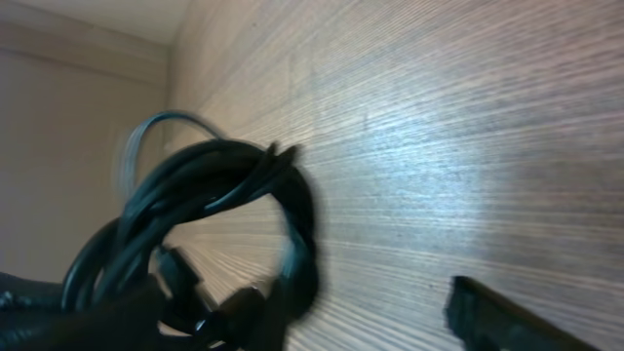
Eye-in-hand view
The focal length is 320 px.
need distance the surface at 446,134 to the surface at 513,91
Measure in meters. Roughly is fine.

about 0.04 m

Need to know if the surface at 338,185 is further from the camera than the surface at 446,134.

yes

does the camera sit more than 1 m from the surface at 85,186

no

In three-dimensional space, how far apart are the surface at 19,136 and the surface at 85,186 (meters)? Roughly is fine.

about 0.16 m

